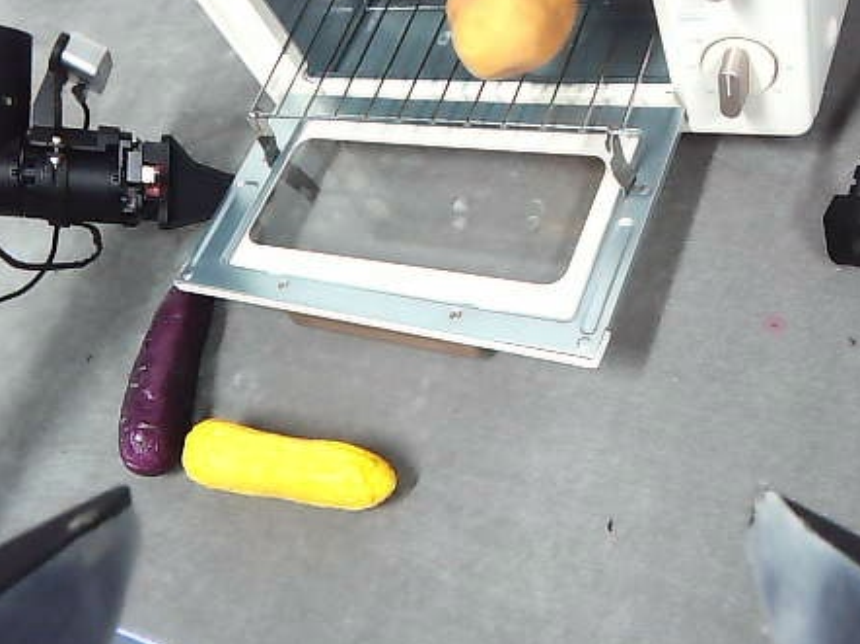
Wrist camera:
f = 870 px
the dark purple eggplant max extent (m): 0.124
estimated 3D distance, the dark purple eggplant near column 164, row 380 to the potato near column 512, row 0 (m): 0.303
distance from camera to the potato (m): 0.438
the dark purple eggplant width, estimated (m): 0.046
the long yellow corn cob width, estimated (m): 0.034
